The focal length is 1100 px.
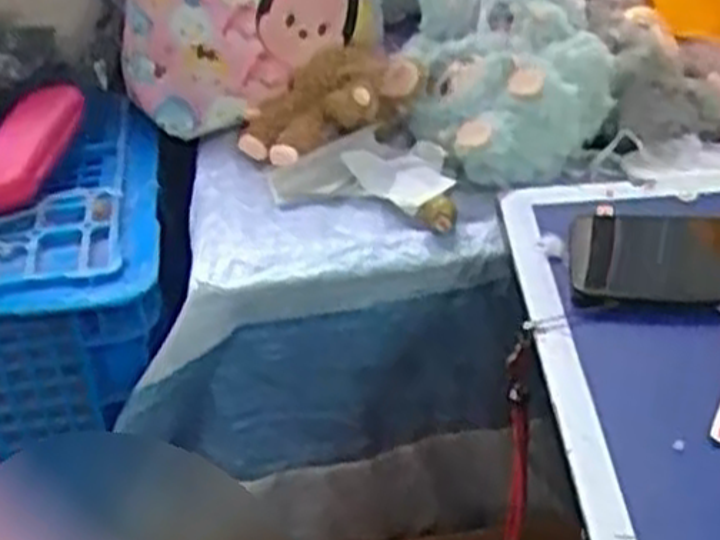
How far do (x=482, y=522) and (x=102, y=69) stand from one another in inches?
17.65

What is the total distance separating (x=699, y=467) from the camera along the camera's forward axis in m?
0.501

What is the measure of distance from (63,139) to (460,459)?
360 millimetres

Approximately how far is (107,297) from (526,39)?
31.5 cm

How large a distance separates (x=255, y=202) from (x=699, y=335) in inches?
12.12

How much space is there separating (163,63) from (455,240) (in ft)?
0.823

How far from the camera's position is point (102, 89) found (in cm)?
85.8

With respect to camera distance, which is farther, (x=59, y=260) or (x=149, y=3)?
(x=149, y=3)

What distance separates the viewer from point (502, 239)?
67.2cm

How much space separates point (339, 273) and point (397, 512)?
20.4cm

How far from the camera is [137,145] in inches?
31.97

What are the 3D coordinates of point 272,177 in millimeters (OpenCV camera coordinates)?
(-59, -62, 750)

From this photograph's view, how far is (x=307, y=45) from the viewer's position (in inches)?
31.03

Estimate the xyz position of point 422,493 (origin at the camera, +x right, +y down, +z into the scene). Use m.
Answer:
(0.044, 0.160, 0.778)

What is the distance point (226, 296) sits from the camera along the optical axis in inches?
26.78

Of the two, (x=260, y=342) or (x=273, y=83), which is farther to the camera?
(x=273, y=83)

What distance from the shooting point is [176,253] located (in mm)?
745

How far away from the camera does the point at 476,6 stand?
0.818m

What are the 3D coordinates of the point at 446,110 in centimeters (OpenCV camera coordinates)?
(5.9, -10.9, 75.4)

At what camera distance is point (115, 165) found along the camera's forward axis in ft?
2.588

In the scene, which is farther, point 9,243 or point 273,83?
point 273,83
